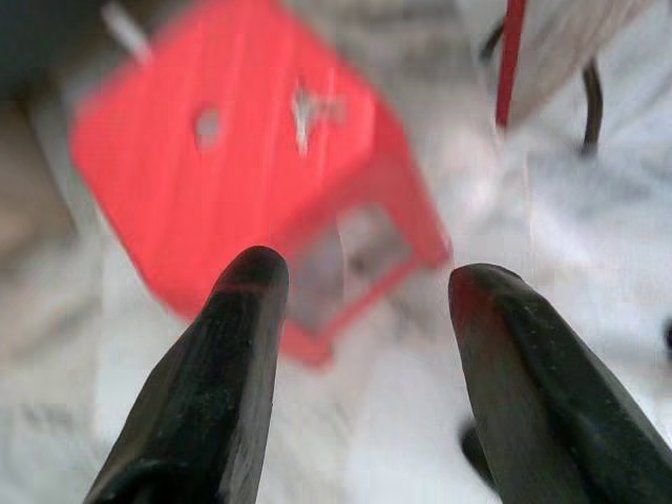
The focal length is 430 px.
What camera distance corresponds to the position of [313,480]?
0.701 metres

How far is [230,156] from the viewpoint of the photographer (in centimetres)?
38.0

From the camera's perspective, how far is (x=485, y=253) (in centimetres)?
72.4

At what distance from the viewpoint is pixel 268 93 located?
38.6 cm

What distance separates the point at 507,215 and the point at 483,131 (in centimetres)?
16.9

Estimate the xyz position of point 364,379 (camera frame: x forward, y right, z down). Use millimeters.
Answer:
(715, 44, 212)

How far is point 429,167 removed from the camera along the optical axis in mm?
787

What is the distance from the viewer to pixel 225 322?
0.067 m

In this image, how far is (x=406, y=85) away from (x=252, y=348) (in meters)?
0.871

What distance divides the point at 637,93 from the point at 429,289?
496 millimetres

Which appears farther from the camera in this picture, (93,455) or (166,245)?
(93,455)

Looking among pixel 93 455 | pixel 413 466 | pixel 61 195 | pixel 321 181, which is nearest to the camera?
pixel 321 181

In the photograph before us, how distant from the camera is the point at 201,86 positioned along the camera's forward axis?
41.0 cm

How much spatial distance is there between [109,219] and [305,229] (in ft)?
0.628

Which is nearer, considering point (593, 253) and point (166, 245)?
point (166, 245)

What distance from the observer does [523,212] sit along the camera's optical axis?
0.729 metres

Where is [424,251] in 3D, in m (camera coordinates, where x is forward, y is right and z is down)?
(0.597, 0.120, -0.002)

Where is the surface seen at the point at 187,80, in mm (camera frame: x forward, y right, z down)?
(416, -148, -169)

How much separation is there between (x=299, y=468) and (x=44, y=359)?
1.897ft

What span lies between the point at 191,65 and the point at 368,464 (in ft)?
2.041

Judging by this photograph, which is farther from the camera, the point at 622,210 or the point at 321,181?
the point at 622,210

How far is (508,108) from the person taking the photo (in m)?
0.476

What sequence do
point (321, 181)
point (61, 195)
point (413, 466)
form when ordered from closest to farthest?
point (321, 181), point (413, 466), point (61, 195)
